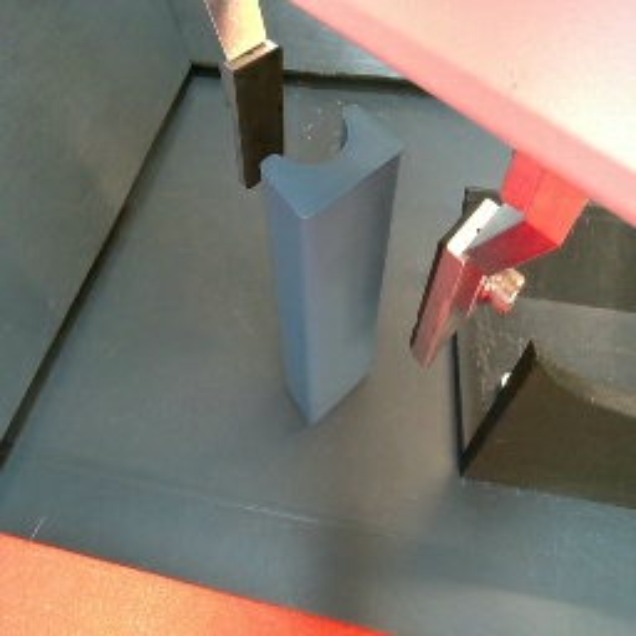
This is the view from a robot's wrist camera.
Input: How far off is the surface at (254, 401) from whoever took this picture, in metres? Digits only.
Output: 0.192
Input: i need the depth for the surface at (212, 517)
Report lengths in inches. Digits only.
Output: 6.6
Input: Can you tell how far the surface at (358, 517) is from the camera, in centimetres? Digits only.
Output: 16.6
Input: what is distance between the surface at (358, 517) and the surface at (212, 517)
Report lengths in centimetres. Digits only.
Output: 6.3
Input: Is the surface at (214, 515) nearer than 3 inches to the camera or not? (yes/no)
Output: No.
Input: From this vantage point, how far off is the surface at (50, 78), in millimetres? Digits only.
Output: 227
